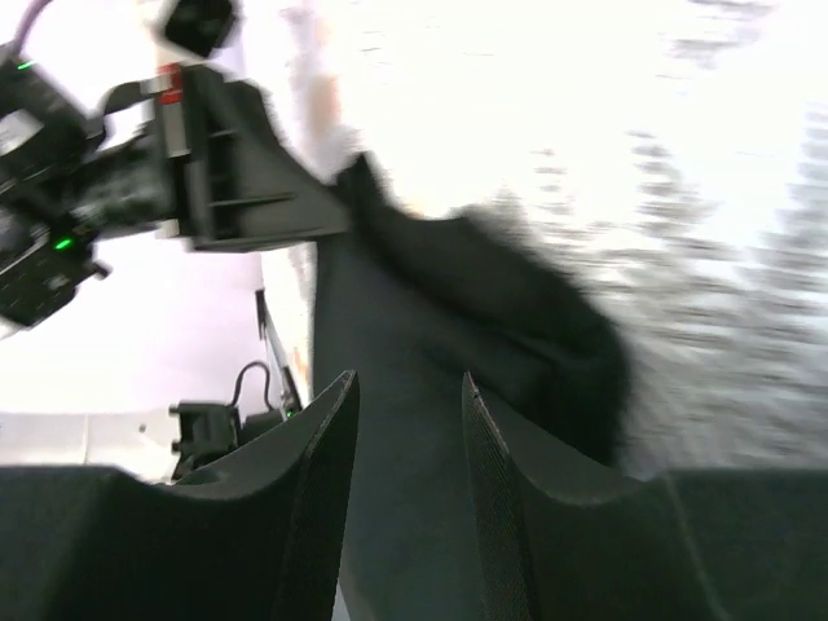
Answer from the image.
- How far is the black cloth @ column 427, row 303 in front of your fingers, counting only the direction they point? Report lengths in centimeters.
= 3.7
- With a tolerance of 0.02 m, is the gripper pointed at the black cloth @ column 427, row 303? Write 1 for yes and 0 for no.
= 1
